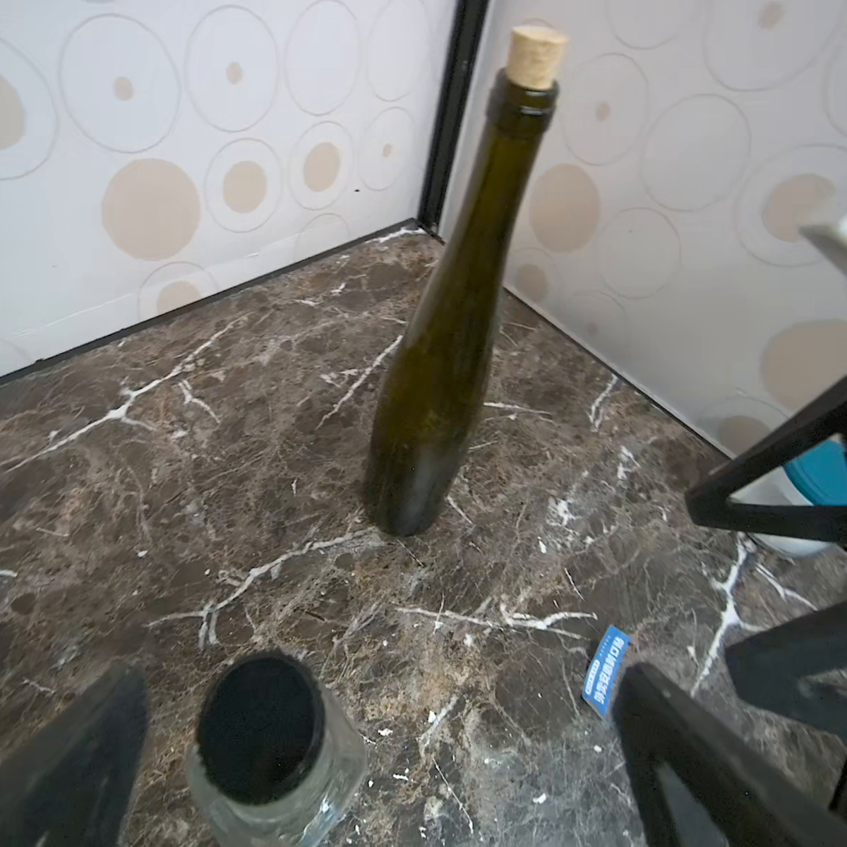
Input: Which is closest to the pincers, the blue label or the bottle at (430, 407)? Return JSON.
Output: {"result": "bottle"}
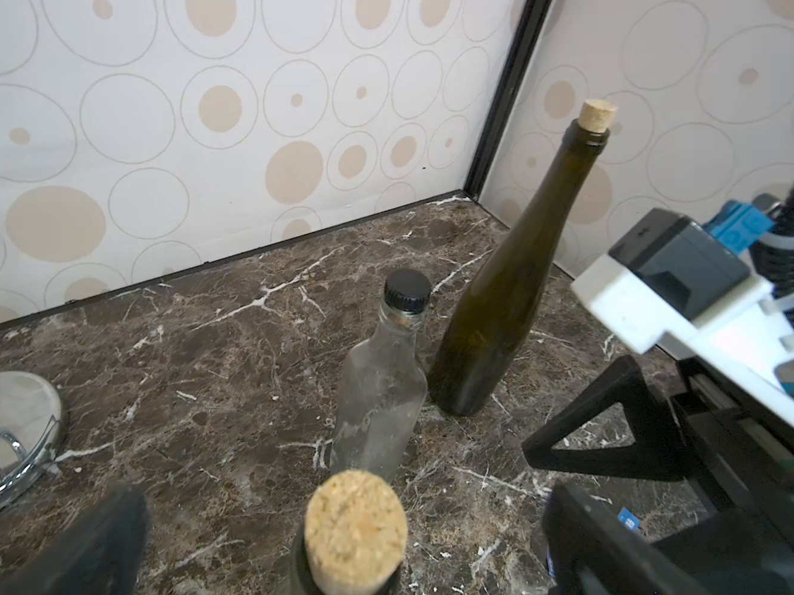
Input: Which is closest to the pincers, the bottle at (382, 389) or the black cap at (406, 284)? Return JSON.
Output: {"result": "black cap"}
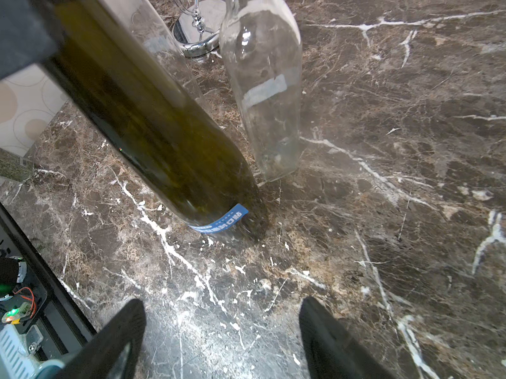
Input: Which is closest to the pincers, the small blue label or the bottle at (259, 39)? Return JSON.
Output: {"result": "small blue label"}
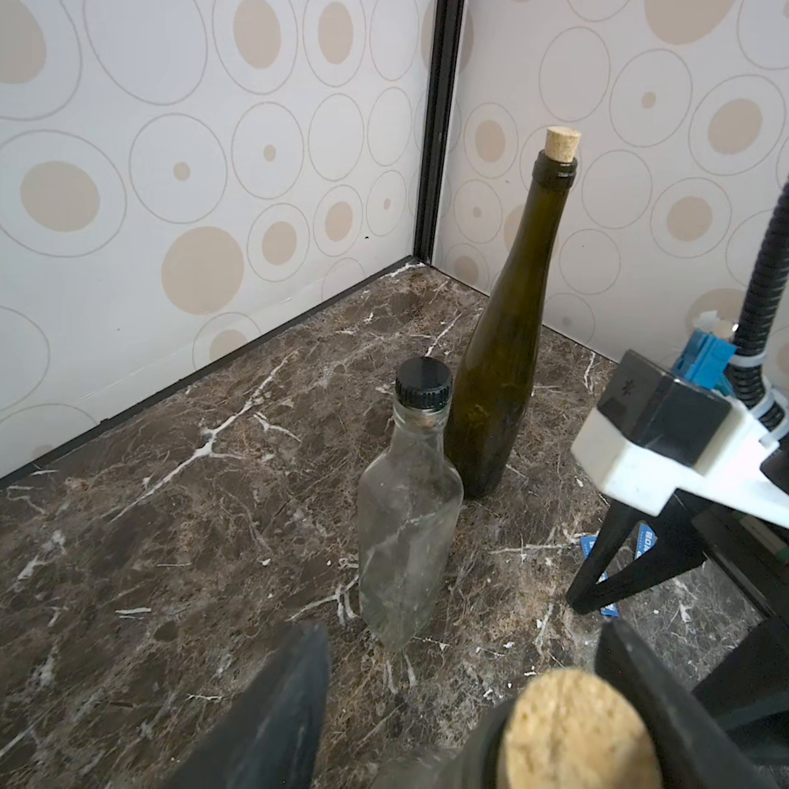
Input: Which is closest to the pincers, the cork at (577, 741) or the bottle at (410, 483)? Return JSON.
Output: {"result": "cork"}
